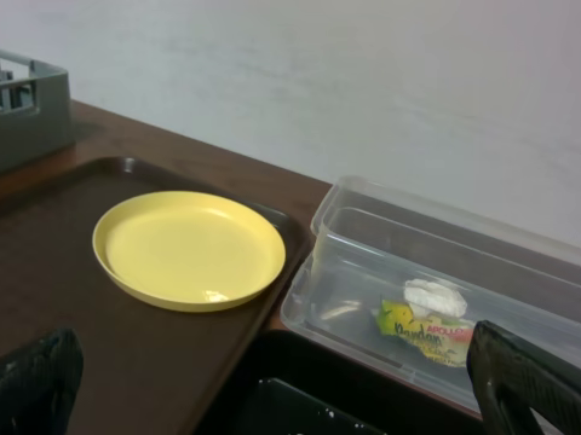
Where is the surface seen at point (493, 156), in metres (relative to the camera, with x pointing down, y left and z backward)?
(-0.082, -0.270, -0.539)

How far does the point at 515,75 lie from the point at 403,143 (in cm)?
15.2

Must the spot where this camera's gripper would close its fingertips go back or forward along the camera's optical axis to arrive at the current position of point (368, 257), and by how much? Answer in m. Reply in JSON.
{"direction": "forward", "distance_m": 0.206}

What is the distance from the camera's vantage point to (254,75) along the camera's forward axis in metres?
0.589

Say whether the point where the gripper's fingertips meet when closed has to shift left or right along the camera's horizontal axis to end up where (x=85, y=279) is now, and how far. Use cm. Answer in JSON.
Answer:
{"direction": "left", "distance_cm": 17.2}

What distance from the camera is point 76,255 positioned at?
351 millimetres

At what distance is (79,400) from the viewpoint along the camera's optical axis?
23.9 cm

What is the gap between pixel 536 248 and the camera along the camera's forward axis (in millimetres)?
381

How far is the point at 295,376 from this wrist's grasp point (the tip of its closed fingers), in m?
0.211

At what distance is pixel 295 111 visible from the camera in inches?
23.34

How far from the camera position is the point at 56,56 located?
67.8cm

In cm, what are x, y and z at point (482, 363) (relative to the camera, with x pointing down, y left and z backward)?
(3.2, -4.2, -8.9)

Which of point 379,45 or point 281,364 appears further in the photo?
point 379,45

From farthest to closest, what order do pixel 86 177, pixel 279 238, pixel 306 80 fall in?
pixel 306 80 → pixel 86 177 → pixel 279 238

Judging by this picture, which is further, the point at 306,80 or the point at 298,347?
the point at 306,80

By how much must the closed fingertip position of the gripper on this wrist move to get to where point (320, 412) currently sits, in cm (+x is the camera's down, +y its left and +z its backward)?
(10.0, -2.6, -17.6)

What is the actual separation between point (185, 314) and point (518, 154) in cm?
46.7

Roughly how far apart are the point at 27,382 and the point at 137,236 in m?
0.332

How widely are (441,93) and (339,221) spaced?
284mm

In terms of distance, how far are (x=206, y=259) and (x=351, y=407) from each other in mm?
192

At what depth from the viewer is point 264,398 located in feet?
0.889

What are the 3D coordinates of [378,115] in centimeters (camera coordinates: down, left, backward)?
(-14.4, -12.3, -56.1)

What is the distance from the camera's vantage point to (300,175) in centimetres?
62.4

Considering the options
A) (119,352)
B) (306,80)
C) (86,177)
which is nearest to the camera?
(119,352)

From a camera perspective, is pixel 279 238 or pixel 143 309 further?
pixel 279 238

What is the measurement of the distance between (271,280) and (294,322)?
4.4 cm

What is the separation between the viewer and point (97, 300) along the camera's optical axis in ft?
1.025
